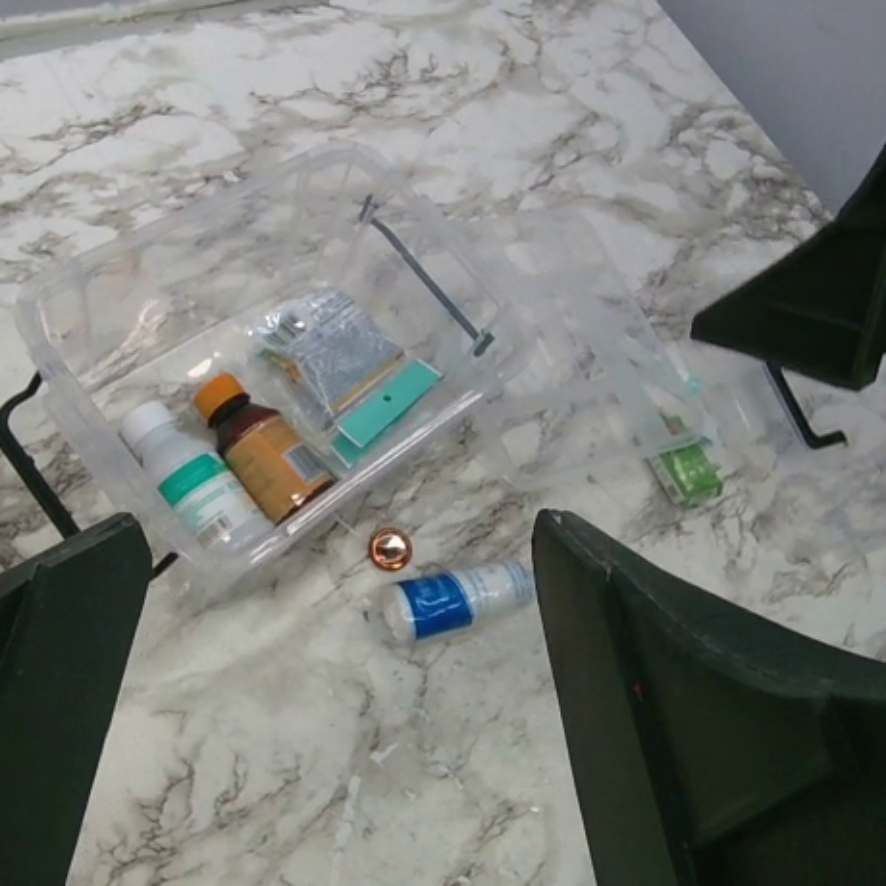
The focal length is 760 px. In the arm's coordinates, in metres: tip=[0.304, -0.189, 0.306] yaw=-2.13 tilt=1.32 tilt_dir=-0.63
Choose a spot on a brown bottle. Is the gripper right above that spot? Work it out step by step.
Brown bottle: at (280, 470)
Where the gripper would land: (223, 693)
Offset right in the picture ≈ 0.019 m
Offset up in the picture ≈ 0.111 m
Picture right, in the arm's axes = (cos(yaw), sin(yaw)) = (cos(-2.13), sin(-2.13)) = (-0.531, -0.848)
Picture up, in the arm's axes = (-sin(yaw), cos(yaw)) = (0.848, -0.531)
Move = offset right × picture right + offset up × picture up = 0.019 × (-0.531, -0.848) + 0.111 × (0.848, -0.531) = (0.084, -0.075) m
Goal = tip + move = (0.304, -0.189) + (0.084, -0.075) = (0.388, -0.264) m
Length of the move = √(0.084² + (-0.075)²) = 0.113 m
Lined up (within 0.02 m)? 0.113 ≥ 0.02, so no
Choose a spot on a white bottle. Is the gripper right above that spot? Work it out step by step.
White bottle: at (447, 601)
Where the gripper would land: (223, 693)
Offset right in the picture ≈ 0.118 m
Offset up in the picture ≈ 0.048 m
Picture right, in the arm's axes = (cos(yaw), sin(yaw)) = (cos(-2.13), sin(-2.13)) = (-0.531, -0.848)
Picture up, in the arm's axes = (-sin(yaw), cos(yaw)) = (0.848, -0.531)
Move = offset right × picture right + offset up × picture up = 0.118 × (-0.531, -0.848) + 0.048 × (0.848, -0.531) = (-0.022, -0.126) m
Goal = tip + move = (0.304, -0.189) + (-0.022, -0.126) = (0.282, -0.315) m
Length of the move = √((-0.022)² + (-0.126)²) = 0.128 m
Lined up (within 0.02 m)? 0.128 ≥ 0.02, so no
